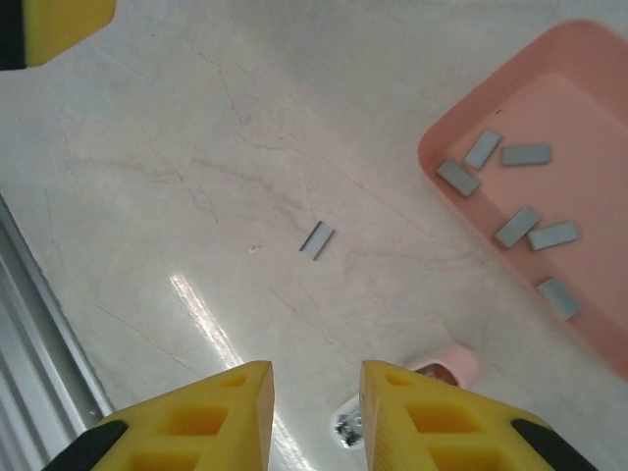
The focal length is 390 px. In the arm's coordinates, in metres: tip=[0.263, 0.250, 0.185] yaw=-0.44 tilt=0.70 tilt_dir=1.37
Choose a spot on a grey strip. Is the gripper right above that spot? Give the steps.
Grey strip: at (489, 139)
Where the gripper would land: (364, 342)
Gap right in the image ~ 0.089 m
Gap up in the image ~ 0.131 m
Image right, in the arm's axes = (cos(yaw), sin(yaw)) = (cos(-0.44), sin(-0.44)) = (0.905, -0.426)
Image up, in the arm's axes = (-sin(yaw), cos(yaw)) = (0.426, 0.905)
Move = gap right * image right + gap up * image up = 0.089 * (0.905, -0.426) + 0.131 * (0.426, 0.905) = (0.136, 0.081) m
New position = tip + move = (0.263, 0.250) + (0.136, 0.081) = (0.399, 0.331) m
Length of the move = sqrt(0.136**2 + 0.081**2) = 0.158 m
Lined up (within 0.02 m)? 0.158 >= 0.02, so no
